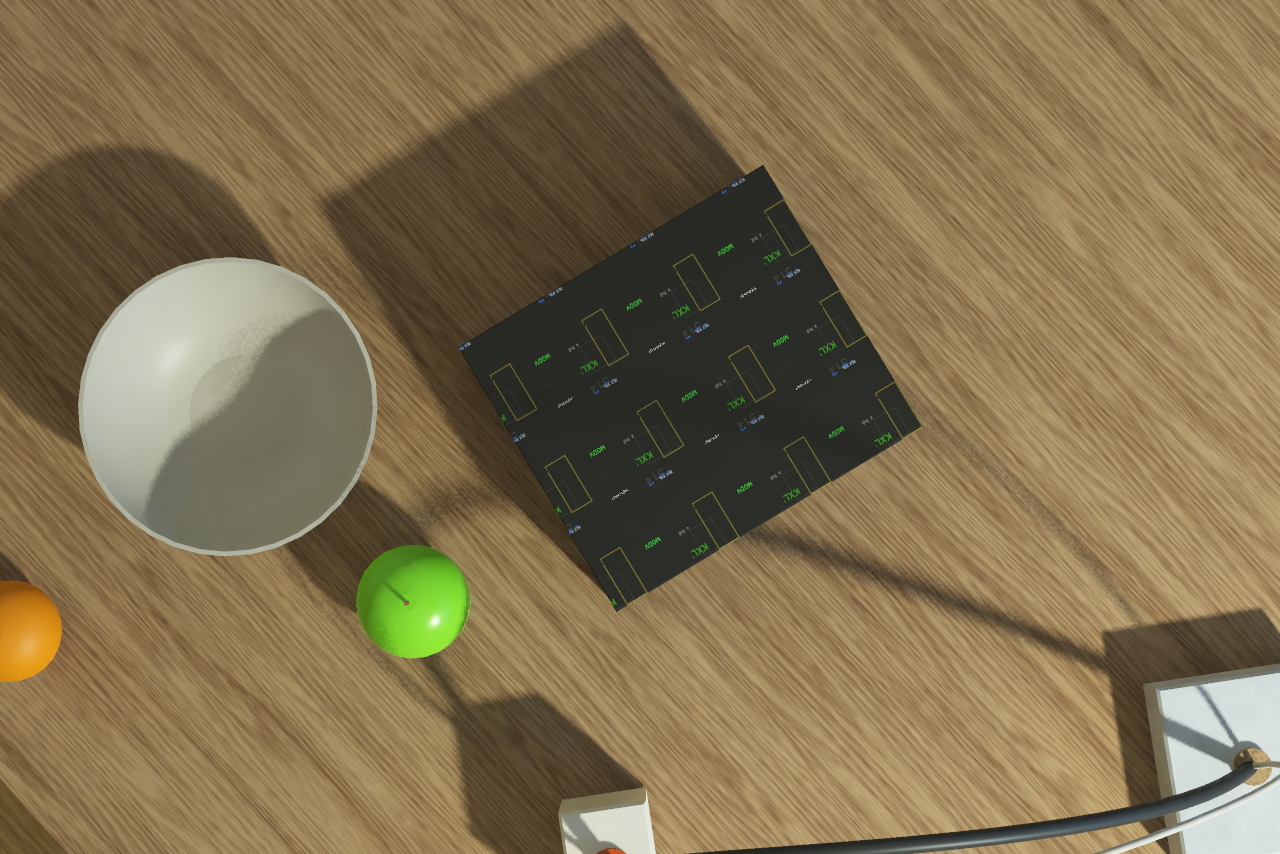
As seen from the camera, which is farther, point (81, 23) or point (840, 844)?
point (81, 23)

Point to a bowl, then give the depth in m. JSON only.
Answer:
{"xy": [227, 406], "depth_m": 1.408}

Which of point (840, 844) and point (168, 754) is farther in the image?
point (168, 754)

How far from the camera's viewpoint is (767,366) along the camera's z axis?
1.32m

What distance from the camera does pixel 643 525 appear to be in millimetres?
1318

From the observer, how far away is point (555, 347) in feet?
4.34

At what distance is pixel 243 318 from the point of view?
1.40 m

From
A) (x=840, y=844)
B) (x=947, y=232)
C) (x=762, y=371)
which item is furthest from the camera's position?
(x=947, y=232)

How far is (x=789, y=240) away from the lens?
4.351 feet

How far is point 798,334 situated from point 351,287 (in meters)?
0.31

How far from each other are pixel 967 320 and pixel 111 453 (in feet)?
1.90

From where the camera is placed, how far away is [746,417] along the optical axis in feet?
4.33

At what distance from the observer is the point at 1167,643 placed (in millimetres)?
1404

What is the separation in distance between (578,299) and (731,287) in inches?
3.85

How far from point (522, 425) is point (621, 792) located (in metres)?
0.26

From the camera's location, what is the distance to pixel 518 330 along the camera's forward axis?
1.32m

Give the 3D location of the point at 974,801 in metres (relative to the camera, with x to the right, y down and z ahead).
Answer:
(0.225, 0.252, 1.399)

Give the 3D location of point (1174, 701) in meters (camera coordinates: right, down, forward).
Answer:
(0.351, 0.180, 1.363)
